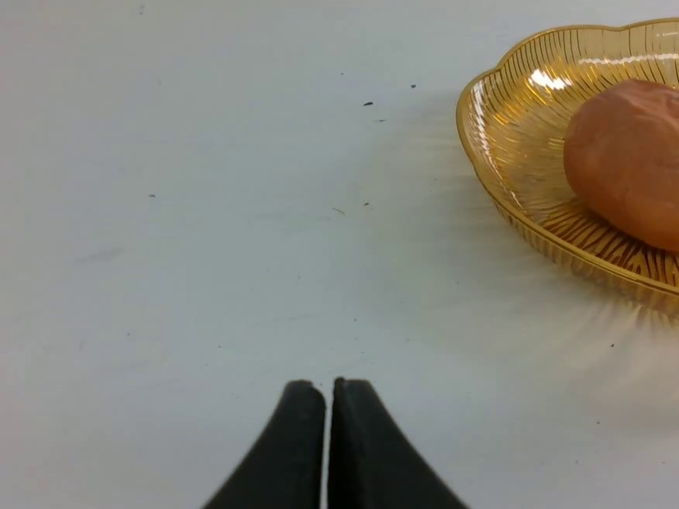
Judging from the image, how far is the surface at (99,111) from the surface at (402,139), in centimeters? About 18.2 cm, straight-line.
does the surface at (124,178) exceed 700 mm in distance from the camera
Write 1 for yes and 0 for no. 0
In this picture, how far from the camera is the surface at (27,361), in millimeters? Around 277 mm.
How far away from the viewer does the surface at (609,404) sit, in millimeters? Somewhere near 265 mm.
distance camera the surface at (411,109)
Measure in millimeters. About 423 mm.
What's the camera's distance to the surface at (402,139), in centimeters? The surface at (402,139) sits about 39.8 cm away.
